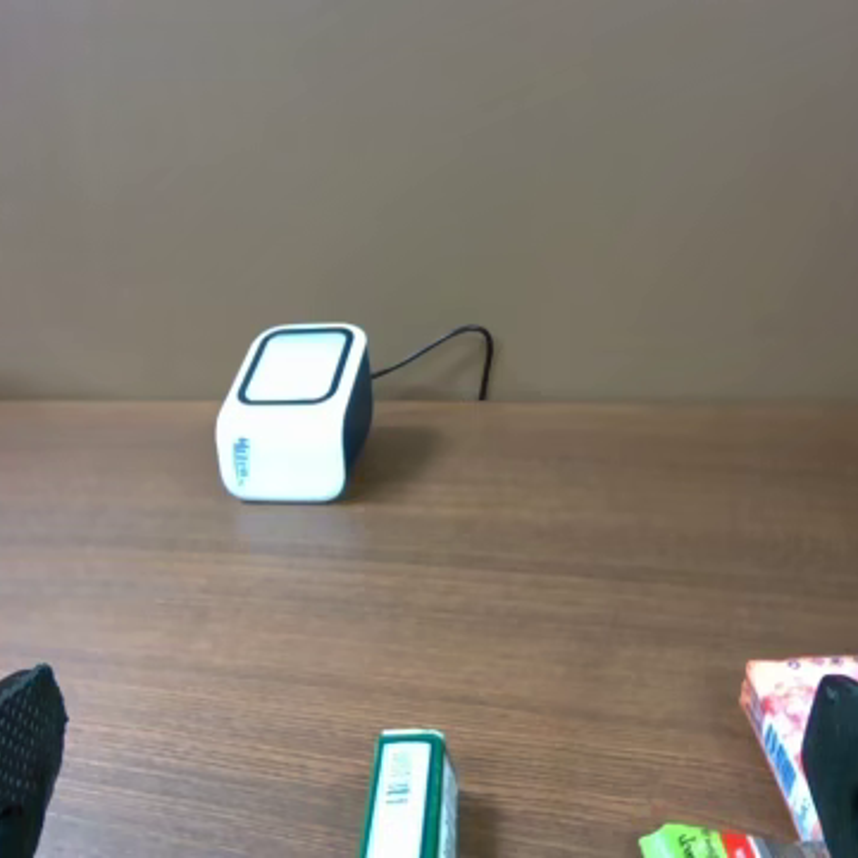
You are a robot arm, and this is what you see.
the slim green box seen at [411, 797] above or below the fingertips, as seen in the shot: below
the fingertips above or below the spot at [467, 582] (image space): below
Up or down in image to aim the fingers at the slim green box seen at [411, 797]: down
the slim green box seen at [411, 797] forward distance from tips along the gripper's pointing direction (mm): 116
